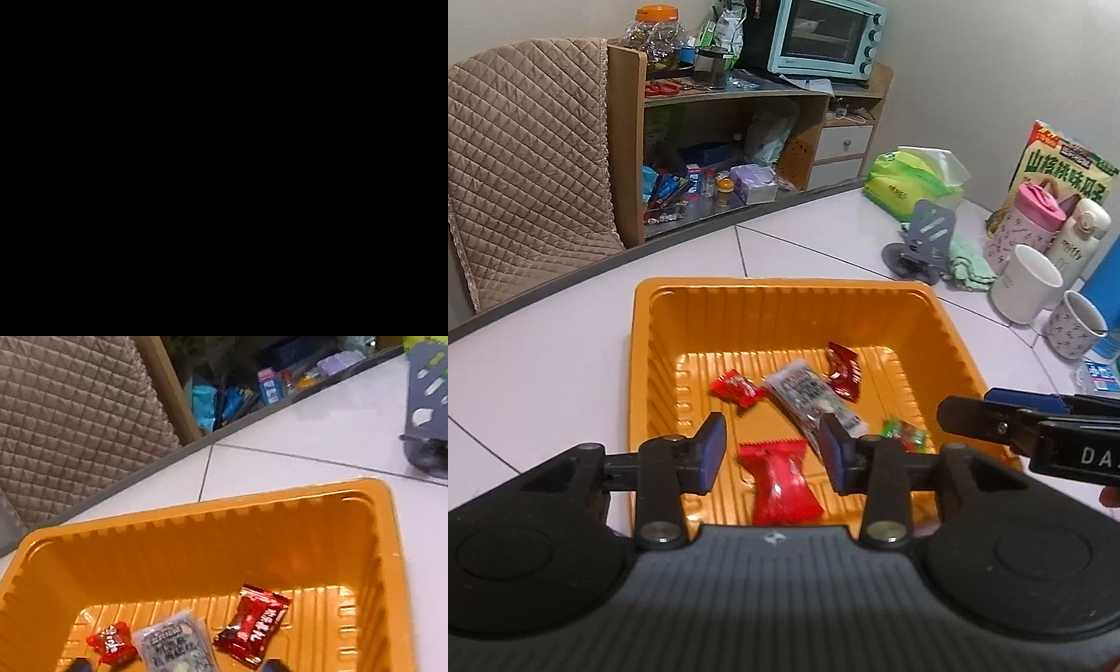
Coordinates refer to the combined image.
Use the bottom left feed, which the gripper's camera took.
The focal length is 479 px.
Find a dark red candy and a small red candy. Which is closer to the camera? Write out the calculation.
Dark red candy: pixel (250, 624), depth: about 29.5 cm
Small red candy: pixel (112, 641), depth: about 32.7 cm
Compare the depths: 29.5 < 32.7
Answer: dark red candy
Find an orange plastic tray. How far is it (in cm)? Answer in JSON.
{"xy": [197, 522], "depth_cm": 31.2}
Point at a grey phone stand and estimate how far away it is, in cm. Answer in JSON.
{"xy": [445, 407], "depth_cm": 30.7}
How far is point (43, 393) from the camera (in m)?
0.959
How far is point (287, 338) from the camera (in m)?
1.155
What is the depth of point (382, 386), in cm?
45.9
